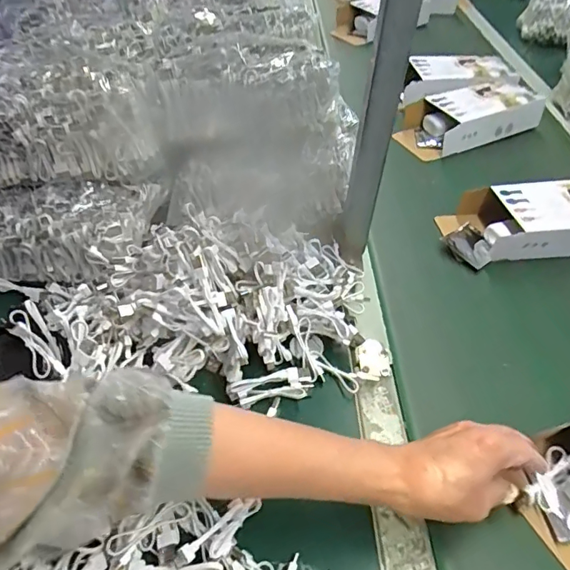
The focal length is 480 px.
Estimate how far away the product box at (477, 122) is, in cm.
83.3
